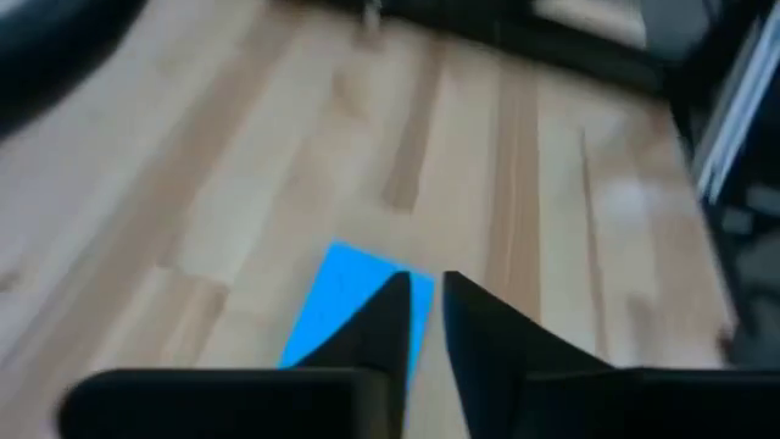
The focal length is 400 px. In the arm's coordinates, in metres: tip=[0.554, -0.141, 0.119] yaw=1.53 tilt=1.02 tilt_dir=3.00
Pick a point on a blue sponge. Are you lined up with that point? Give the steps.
Blue sponge: pixel (347, 293)
Spot straight below the gripper: (376, 398)
Gap right in the image ~ -0.020 m
Gap up in the image ~ 0.045 m
Image right, in the arm's axes = (cos(yaw), sin(yaw)) = (cos(1.53), sin(1.53)) = (0.041, 0.999)
Image up, in the arm's axes = (-sin(yaw), cos(yaw)) = (-0.999, 0.041)
Move = gap right * image right + gap up * image up = -0.020 * (0.041, 0.999) + 0.045 * (-0.999, 0.041) = (-0.046, -0.018) m
Target = tip + move = (0.554, -0.141) + (-0.046, -0.018) = (0.508, -0.159) m
Length of the move = sqrt((-0.046)**2 + (-0.018)**2) = 0.049 m
Lined up (within 0.02 m)? 0.049 >= 0.02, so no
